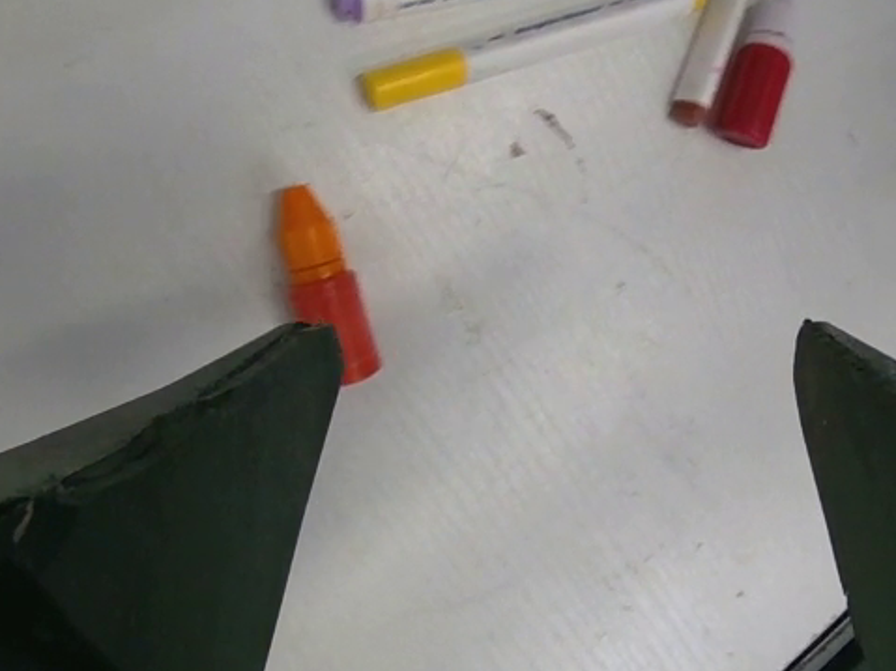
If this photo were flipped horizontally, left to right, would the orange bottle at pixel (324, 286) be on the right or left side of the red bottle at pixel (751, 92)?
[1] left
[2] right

2

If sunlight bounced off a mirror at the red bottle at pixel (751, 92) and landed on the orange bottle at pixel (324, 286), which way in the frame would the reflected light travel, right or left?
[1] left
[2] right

1

